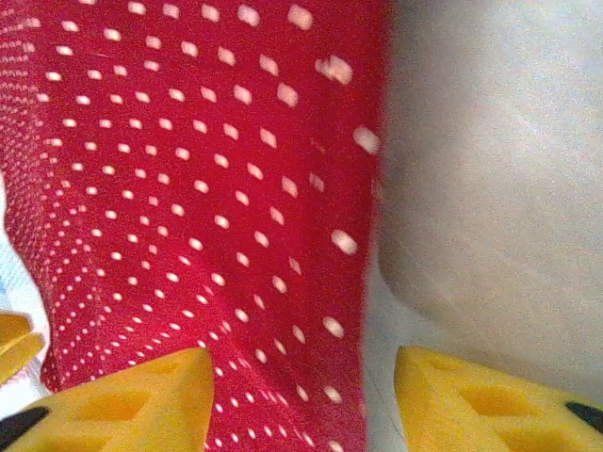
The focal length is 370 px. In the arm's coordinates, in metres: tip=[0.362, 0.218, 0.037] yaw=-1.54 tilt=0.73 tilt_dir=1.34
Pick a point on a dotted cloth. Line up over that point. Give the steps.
Dotted cloth: at (189, 141)
Going straight down, the gripper lands at: (333, 343)
Gap right in the picture ≈ -0.054 m
Gap up in the picture ≈ 0.053 m
Picture right, in the arm's axes = (cos(yaw), sin(yaw)) = (cos(-1.54), sin(-1.54)) = (0.031, -1.000)
Picture up, in the arm's axes = (-sin(yaw), cos(yaw)) = (1.000, 0.031)
Move = gap right × picture right + gap up × picture up = -0.054 × (0.031, -1.000) + 0.053 × (1.000, 0.031) = (0.051, 0.056) m
Target = tip + move = (0.362, 0.218) + (0.051, 0.056) = (0.413, 0.274) m
Distance to move = √(0.051² + 0.056²) = 0.076 m
Already lined up (within 0.02 m)? 0.076 ≥ 0.02, so no
